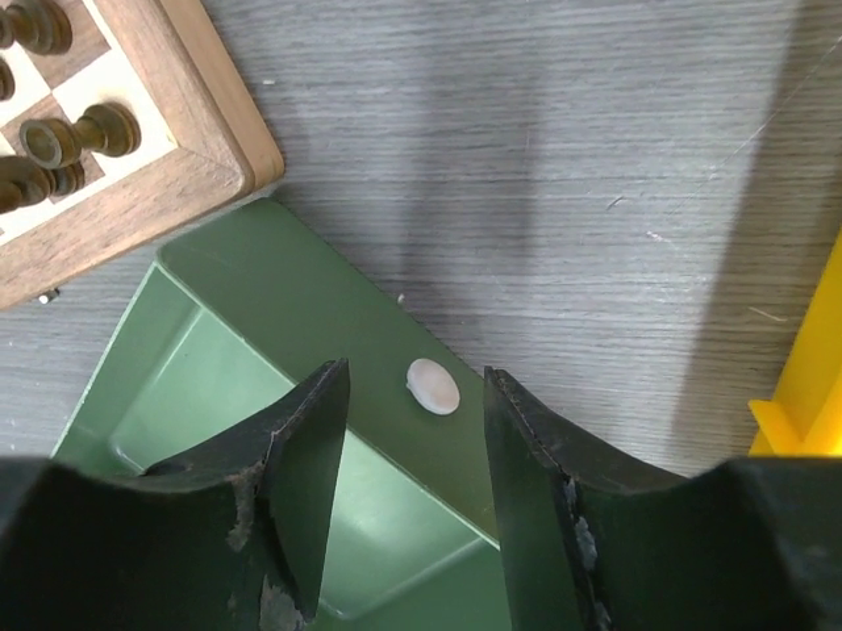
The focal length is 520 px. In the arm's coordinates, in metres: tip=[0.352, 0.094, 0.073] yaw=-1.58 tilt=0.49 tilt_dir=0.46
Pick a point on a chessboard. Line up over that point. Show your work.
Chessboard: at (153, 58)
Going straight down, the gripper lands at: (451, 300)
Offset right in the picture: about -0.090 m
Offset up in the picture: about 0.084 m
Picture right, in the arm's axes = (cos(yaw), sin(yaw)) = (cos(-1.58), sin(-1.58)) = (-0.009, -1.000)
Picture up, in the arm's axes = (-sin(yaw), cos(yaw)) = (1.000, -0.009)
Move = offset right * picture right + offset up * picture up = -0.090 * (-0.009, -1.000) + 0.084 * (1.000, -0.009) = (0.085, 0.089) m
Goal = tip + move = (0.352, 0.094) + (0.085, 0.089) = (0.437, 0.183) m
Length of the move = sqrt(0.085^2 + 0.089^2) = 0.123 m
Already lined up (within 0.02 m)? 0.123 >= 0.02, so no
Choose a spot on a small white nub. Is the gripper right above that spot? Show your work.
Small white nub: at (430, 384)
Going straight down, the gripper lands at: (451, 300)
Offset right in the picture: about -0.001 m
Offset up in the picture: about -0.019 m
Picture right, in the arm's axes = (cos(yaw), sin(yaw)) = (cos(-1.58), sin(-1.58)) = (-0.009, -1.000)
Picture up, in the arm's axes = (-sin(yaw), cos(yaw)) = (1.000, -0.009)
Move = offset right * picture right + offset up * picture up = -0.001 * (-0.009, -1.000) + (-0.019) * (1.000, -0.009) = (-0.019, 0.001) m
Goal = tip + move = (0.352, 0.094) + (-0.019, 0.001) = (0.333, 0.095) m
Length of the move = sqrt((-0.019)^2 + 0.001^2) = 0.019 m
Lined up (within 0.02 m)? 0.019 < 0.02, so yes
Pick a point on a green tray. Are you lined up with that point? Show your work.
Green tray: at (246, 303)
Going straight down, the gripper lands at: (451, 300)
Offset right in the picture: about -0.051 m
Offset up in the picture: about 0.018 m
Picture right, in the arm's axes = (cos(yaw), sin(yaw)) = (cos(-1.58), sin(-1.58)) = (-0.009, -1.000)
Picture up, in the arm's axes = (-sin(yaw), cos(yaw)) = (1.000, -0.009)
Move = offset right * picture right + offset up * picture up = -0.051 * (-0.009, -1.000) + 0.018 * (1.000, -0.009) = (0.018, 0.051) m
Goal = tip + move = (0.352, 0.094) + (0.018, 0.051) = (0.370, 0.145) m
Length of the move = sqrt(0.018^2 + 0.051^2) = 0.054 m
Lined up (within 0.02 m)? 0.054 >= 0.02, so no
